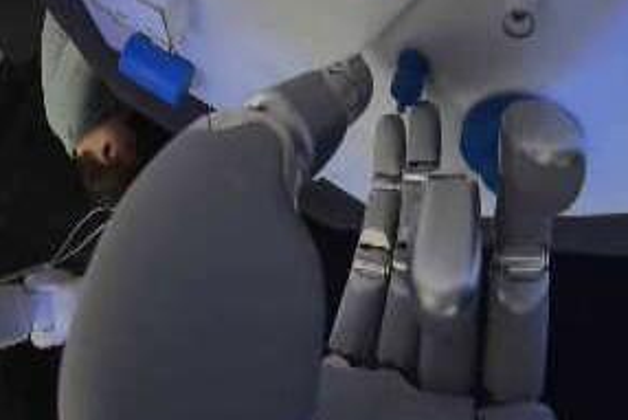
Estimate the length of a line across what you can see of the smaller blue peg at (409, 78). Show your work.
Actual span: about 2.4 cm
Edge pixels: (401, 111), (416, 51)
Apparent span = sqrt((416 - 401)^2 + (111 - 51)^2) = 62 px
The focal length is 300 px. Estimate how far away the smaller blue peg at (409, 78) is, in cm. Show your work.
Distance from the camera = focal length * actual span / apparent span = 300 * 2.4 / 62 = 11.6 cm
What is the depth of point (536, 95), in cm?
10.5
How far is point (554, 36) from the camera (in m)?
0.079
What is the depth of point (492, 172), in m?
0.135
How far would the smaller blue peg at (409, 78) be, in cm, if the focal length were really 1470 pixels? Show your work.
Distance from the camera = focal length * actual span / apparent span = 1470 * 2.4 / 62 = 56.9 cm
